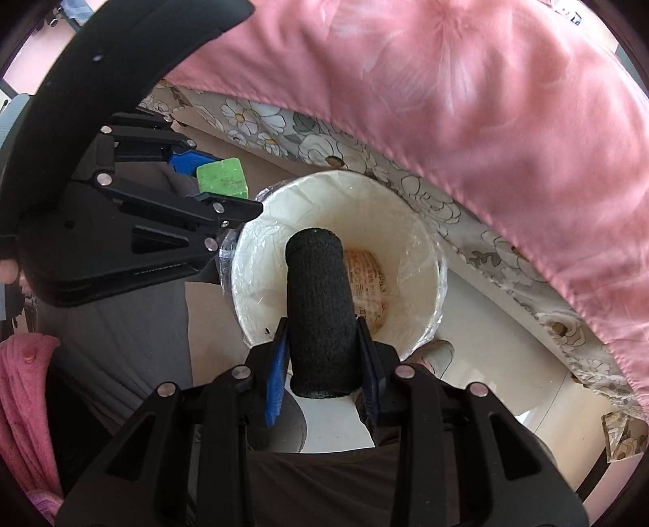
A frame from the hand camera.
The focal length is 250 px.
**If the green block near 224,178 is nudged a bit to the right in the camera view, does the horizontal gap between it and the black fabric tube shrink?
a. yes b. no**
a

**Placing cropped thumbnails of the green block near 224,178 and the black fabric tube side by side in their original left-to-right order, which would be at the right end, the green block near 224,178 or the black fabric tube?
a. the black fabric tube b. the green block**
a

